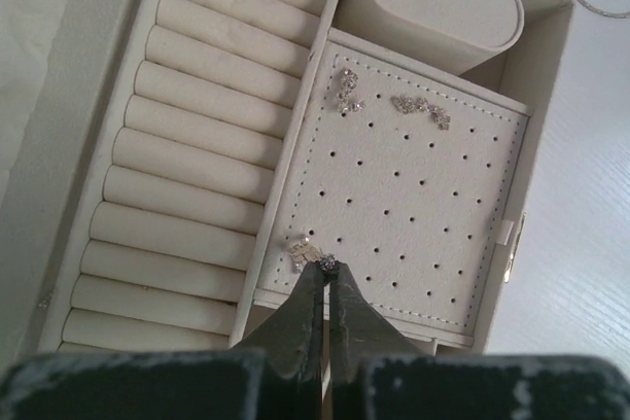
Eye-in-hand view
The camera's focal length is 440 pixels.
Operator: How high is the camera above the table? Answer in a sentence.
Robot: It's 25.1 centimetres up.
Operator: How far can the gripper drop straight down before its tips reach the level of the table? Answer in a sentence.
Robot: I'd estimate 10.6 centimetres.
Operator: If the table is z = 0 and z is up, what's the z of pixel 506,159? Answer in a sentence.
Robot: It's 7.9 centimetres up.
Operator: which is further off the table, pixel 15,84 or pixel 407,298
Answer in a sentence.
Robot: Pixel 15,84 is higher.
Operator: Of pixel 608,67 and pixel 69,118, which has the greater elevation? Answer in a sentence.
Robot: Pixel 69,118 is higher.
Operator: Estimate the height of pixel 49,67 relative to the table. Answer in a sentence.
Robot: Its height is 8.6 centimetres.
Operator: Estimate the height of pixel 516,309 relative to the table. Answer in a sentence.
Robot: Its height is 0.0 centimetres.
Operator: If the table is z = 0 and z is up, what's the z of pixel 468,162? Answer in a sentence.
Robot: It's 7.8 centimetres up.
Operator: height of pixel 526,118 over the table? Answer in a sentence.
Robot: It's 7.9 centimetres up.
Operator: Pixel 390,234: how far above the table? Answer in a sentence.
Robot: Its height is 7.7 centimetres.
